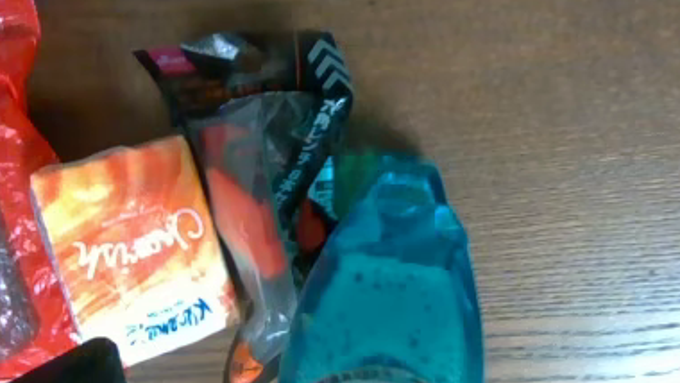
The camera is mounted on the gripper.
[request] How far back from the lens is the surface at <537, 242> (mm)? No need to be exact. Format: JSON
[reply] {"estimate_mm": 231}
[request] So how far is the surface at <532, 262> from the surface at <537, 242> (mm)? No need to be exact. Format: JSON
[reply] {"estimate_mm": 8}
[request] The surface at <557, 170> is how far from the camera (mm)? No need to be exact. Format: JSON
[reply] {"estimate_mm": 226}
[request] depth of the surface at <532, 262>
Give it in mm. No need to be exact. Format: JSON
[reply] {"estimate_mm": 233}
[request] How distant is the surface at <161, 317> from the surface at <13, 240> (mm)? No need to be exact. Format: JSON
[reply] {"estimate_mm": 58}
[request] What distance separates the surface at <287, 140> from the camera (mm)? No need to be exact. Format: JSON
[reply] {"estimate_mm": 211}
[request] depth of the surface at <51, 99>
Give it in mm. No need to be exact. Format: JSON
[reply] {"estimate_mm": 242}
